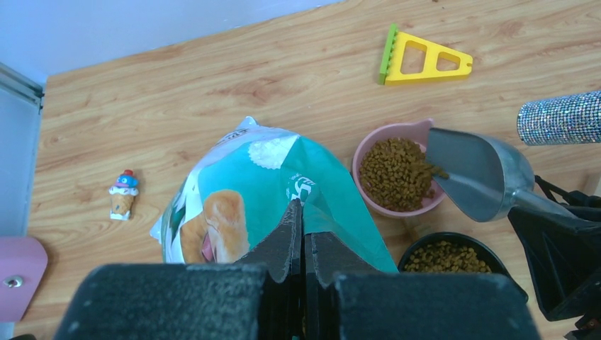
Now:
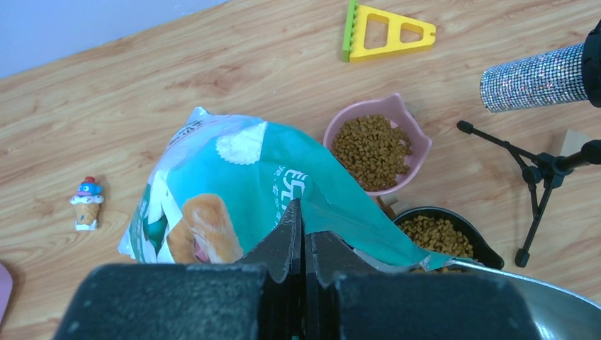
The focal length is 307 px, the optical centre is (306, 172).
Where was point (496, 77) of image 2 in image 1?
[534, 112]
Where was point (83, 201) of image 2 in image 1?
[120, 192]
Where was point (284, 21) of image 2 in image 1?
[325, 41]
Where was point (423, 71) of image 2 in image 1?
[457, 99]
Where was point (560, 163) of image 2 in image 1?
[593, 202]
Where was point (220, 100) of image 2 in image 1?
[257, 109]
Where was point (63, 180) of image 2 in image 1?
[103, 171]
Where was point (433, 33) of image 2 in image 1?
[470, 64]
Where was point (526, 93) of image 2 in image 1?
[565, 129]
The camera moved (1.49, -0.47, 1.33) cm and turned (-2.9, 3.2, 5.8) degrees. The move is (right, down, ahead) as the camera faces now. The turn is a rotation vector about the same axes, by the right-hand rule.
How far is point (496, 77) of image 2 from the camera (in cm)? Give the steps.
Match in image 1: (534, 112)
Lens distortion: small
Corrected for the turn = (534, 112) rotated by (2.9, -3.2, -5.8) degrees = (503, 77)
Shift in x = 503 − 496 = 7 px, too small to triangulate
Estimated depth ≈ 24.0 cm
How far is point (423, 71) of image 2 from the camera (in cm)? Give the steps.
Match in image 1: (457, 99)
Lens distortion: small
Corrected for the turn = (457, 99) rotated by (2.9, -3.2, -5.8) degrees = (430, 70)
Shift in x = 430 − 423 = 7 px, too small to triangulate
Estimated depth ≈ 46.0 cm
